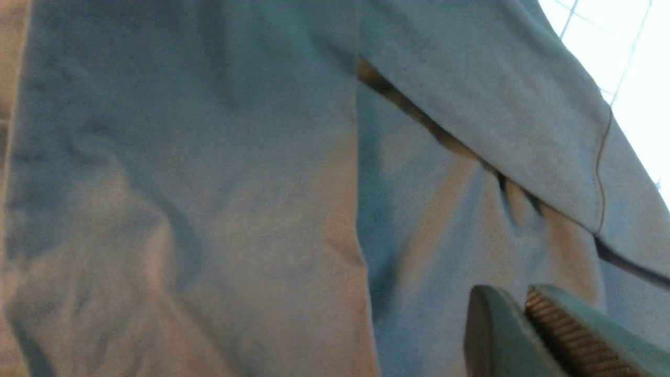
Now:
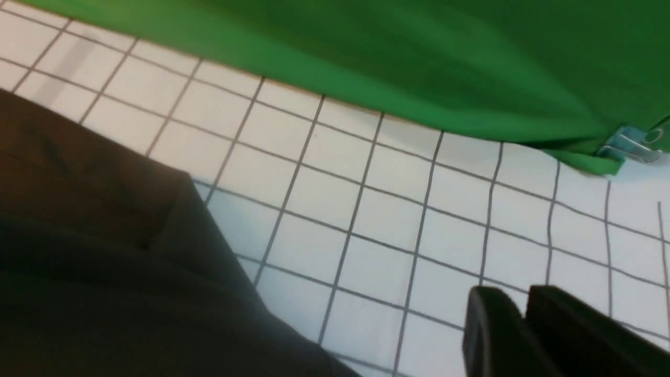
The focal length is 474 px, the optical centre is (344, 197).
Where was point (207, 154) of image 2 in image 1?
out of view
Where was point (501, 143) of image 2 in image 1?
out of view
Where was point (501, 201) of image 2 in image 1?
out of view
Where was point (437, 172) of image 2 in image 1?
out of view
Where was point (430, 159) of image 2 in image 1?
out of view
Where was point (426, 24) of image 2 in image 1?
out of view
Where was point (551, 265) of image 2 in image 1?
out of view
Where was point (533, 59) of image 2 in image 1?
out of view
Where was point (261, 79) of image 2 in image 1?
out of view
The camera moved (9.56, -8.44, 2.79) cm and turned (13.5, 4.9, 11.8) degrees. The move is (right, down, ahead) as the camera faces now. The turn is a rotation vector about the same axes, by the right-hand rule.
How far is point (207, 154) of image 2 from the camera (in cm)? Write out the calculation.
Match in image 1: out of view, so can't triangulate
Depth ≈ 31.1 cm
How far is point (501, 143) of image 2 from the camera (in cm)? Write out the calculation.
Match in image 1: out of view, so can't triangulate
Depth ≈ 37.1 cm
